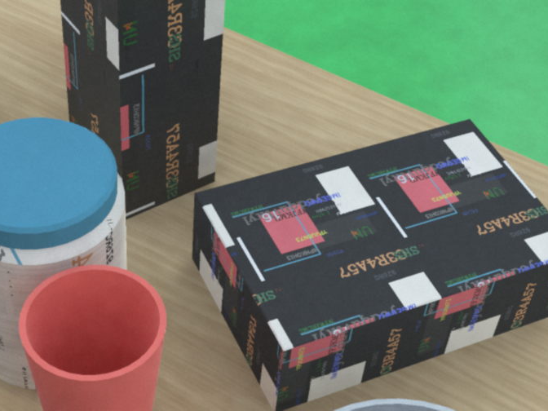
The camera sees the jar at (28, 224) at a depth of 0.500 m.
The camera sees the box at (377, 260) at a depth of 0.596 m.
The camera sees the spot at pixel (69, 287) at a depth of 0.514 m.
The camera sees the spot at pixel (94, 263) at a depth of 0.529 m.
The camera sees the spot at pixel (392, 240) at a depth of 0.608 m.
